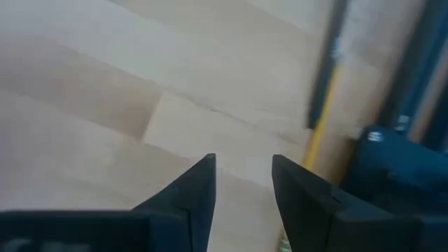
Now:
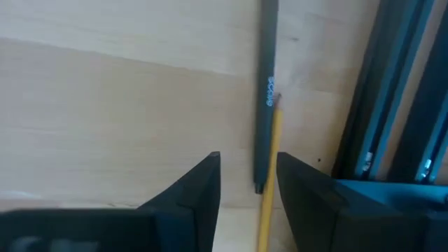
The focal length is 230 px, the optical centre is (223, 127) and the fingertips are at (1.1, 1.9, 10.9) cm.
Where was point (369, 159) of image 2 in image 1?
[406, 121]
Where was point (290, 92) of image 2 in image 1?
[348, 57]
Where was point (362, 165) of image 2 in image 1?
[398, 125]
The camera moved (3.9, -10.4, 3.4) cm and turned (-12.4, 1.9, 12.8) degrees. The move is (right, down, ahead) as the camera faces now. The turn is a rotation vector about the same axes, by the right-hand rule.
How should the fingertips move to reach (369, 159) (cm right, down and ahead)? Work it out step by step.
Same point in image 1: (406, 121)
Lens distortion: small
Without the rotation = (406, 121) rotated by (12.4, -1.9, -12.8) degrees = (391, 30)
Disparity in y = 30 - 159 = -129 px
Pixels from centre = 30 - 127 = -97 px
Depth = (focal length · move down - pixels from centre · move ahead) / disparity = (230 · (-10.4) - (-97) · 3.4) / (-129) = (-2392 - (-329.8)) / (-129) = -2062.2 / (-129) = 16.0 cm
Right of the camera ≈ 10.3 cm
Down from the camera ≈ 2.3 cm
Offset = (right, down, depth) - fingertips = (10.3, 2.3, 16.0) - (1.1, 1.9, 10.9) = (9.2, 0.4, 5.1) cm
Between the fingers? no
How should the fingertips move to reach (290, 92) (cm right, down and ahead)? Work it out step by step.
Same point in image 1: (348, 57)
Lens distortion: small
Without the rotation = (348, 57) rotated by (12.4, -1.9, -12.8) degrees = (325, -29)
Disparity in y = -29 - 92 = -121 px
Pixels from centre = -29 - 127 = -156 px
Depth = (focal length · move down - pixels from centre · move ahead) / disparity = (230 · (-10.4) - (-156) · 3.4) / (-121) = (-2392 - (-530.4)) / (-121) = -1861.6 / (-121) = 15.4 cm
Right of the camera = (x - centre x) · depth / focal length = (290 - 223) · 15.4 / 230 = 4.5 cm
Down from the camera = (y - centre y) · depth / focal length = (92 - 127) · 15.4 / 230 = -2.3 cm
Offset = (right, down, depth) - fingertips = (4.5, -2.3, 15.4) - (1.1, 1.9, 10.9) = (3.4, -4.2, 4.5) cm
Between the fingers? no
